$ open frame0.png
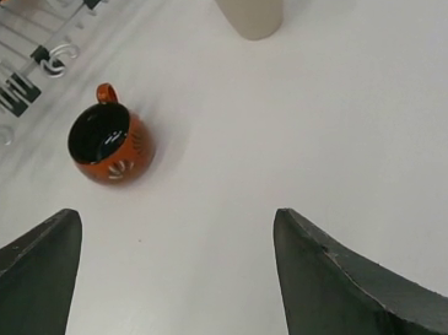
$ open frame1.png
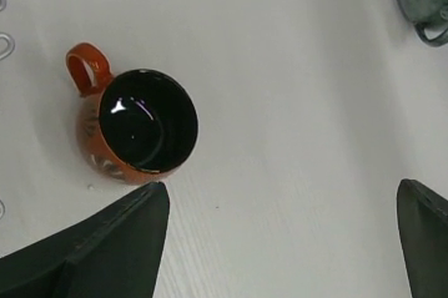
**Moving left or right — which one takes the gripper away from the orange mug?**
Right

